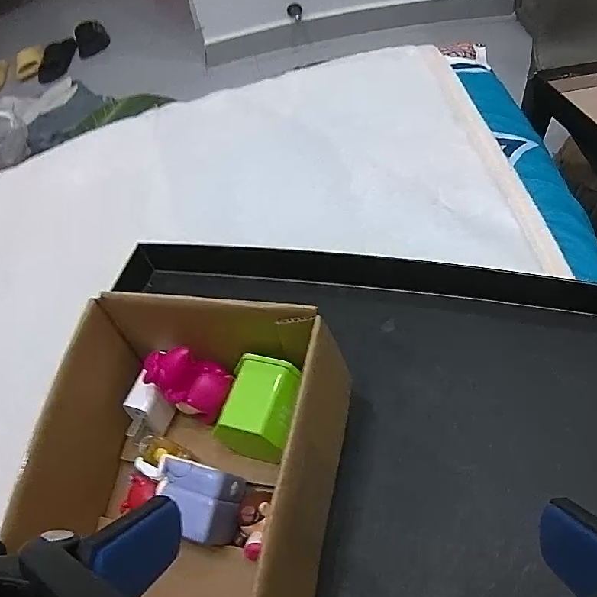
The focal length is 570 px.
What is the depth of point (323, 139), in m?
0.538
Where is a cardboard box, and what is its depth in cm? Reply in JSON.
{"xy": [272, 593], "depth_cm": 26.0}
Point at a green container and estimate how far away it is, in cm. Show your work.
Position in the image: (256, 421)
Opposite edges: (243, 454), (276, 359)
Size in pixels = sqrt((276 - 243)**2 + (454 - 359)**2) = 101 px
Physical size ~ 6.4 cm
Depth = focal length * physical size / size in pixels = 570 * 6.4 / 101 = 36.1 cm
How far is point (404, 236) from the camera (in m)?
0.464
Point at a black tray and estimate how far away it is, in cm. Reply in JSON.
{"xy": [501, 393], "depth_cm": 38.5}
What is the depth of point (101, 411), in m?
0.355
